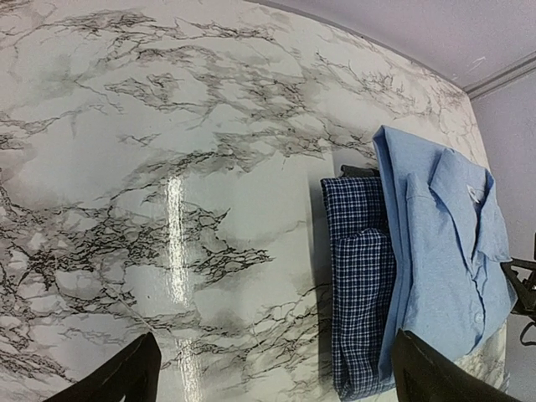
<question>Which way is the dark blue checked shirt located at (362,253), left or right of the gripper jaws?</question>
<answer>Right.</answer>
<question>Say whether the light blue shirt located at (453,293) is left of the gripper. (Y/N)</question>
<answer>N.</answer>
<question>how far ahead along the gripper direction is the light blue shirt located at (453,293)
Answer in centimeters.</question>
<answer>10.0 cm.</answer>
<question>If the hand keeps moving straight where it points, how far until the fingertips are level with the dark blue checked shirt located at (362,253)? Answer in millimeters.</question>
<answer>125 mm.</answer>
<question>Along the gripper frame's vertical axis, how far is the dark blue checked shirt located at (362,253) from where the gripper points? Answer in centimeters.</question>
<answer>4.1 cm down.</answer>
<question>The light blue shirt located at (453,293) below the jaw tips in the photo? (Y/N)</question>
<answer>N.</answer>
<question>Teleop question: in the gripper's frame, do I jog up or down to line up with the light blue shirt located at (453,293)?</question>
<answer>Down.</answer>
